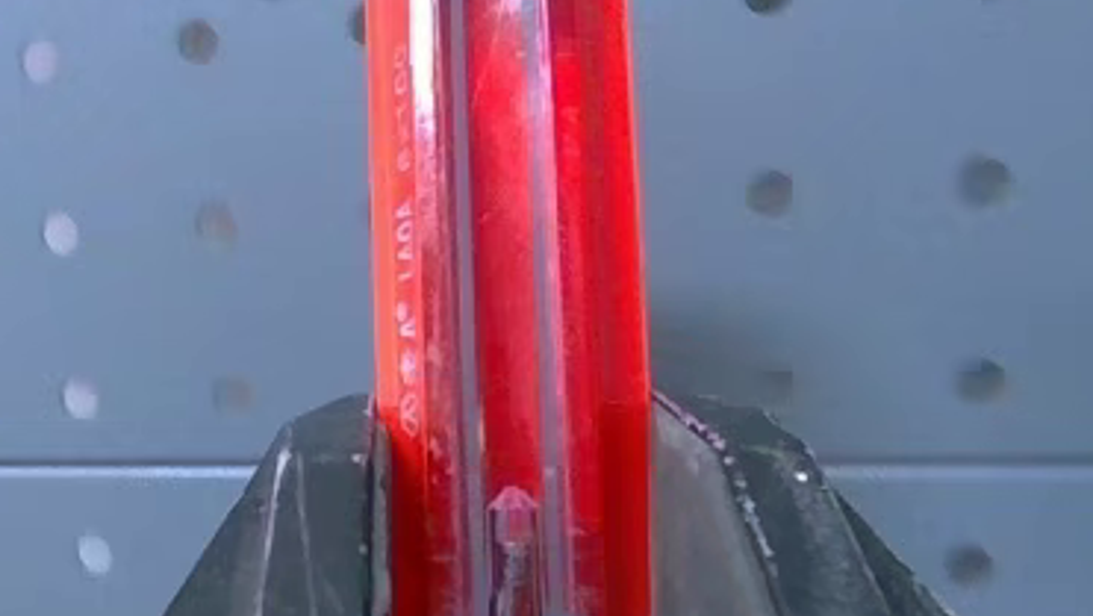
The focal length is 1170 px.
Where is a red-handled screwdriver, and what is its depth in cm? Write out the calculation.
Location: (505, 296)
Edges: (388, 444), (650, 431)
Size in the image = sqrt((650 - 388)^2 + (444 - 431)^2) = 262 px
Physical size: about 2.1 cm
Distance = focal length * physical size / size in the image = 1170 * 2.1 / 262 = 9.4 cm
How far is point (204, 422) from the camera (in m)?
0.161
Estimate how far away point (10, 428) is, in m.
0.168
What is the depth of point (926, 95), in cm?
13.4
